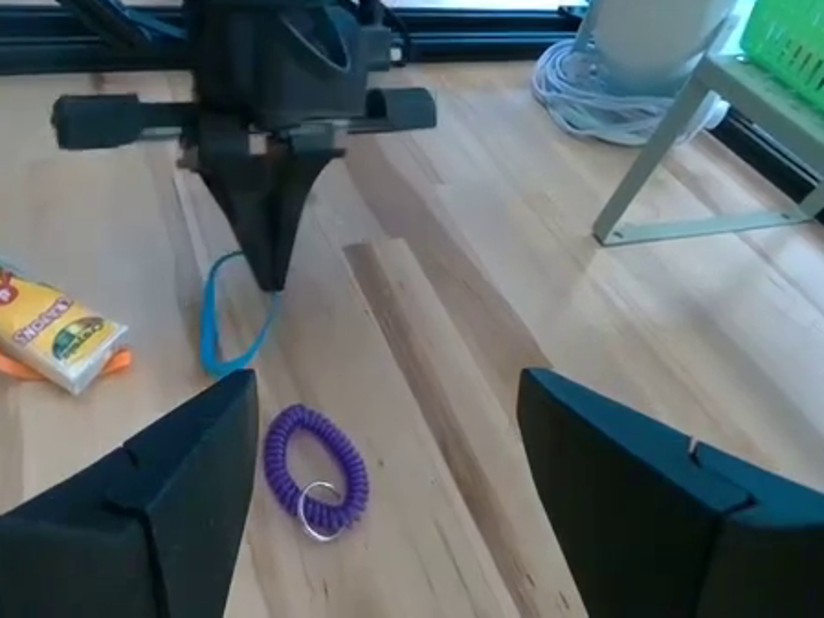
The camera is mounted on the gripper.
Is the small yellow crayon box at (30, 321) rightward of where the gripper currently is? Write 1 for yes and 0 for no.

0

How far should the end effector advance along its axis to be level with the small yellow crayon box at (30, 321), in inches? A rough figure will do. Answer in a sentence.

Measured along the approach axis, the fingertips are short of the small yellow crayon box at (30, 321) by 6in.

